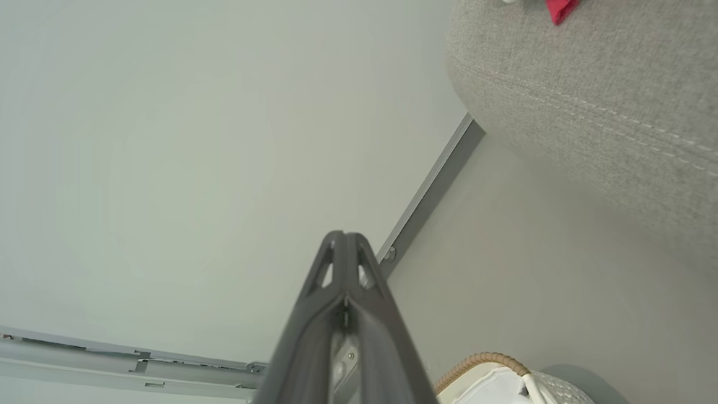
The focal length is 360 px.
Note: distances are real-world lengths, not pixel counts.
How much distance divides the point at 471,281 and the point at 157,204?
0.587 metres

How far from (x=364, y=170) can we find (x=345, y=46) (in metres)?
0.224

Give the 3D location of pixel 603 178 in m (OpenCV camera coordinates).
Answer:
(0.141, -0.014, 0.212)

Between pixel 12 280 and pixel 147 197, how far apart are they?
321mm

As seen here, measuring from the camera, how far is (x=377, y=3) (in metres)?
0.559

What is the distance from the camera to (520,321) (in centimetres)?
54.9

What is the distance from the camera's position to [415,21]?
23.07 inches

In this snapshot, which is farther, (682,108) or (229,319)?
(229,319)

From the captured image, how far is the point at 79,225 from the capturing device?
59.1 centimetres

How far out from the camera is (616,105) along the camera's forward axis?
18.4cm

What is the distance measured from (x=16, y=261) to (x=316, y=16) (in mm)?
691

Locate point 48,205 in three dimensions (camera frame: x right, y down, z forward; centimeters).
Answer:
(-53.3, 0.6, 56.0)

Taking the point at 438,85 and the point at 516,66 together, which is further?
the point at 438,85

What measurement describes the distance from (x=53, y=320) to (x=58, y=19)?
1.926 ft

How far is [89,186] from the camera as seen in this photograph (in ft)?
1.858

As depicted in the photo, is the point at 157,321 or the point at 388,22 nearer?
the point at 388,22

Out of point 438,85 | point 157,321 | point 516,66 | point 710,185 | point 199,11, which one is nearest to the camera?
point 710,185

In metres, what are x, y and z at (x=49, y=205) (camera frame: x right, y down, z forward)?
(-0.532, 0.006, 0.561)

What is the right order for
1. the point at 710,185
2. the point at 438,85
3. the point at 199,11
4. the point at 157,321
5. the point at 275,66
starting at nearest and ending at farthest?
the point at 710,185 → the point at 199,11 → the point at 275,66 → the point at 438,85 → the point at 157,321

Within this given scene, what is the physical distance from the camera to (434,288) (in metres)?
0.731

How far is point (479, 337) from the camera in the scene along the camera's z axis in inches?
23.71

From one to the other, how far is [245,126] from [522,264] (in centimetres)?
50.6

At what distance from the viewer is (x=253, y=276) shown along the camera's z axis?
74.9 centimetres
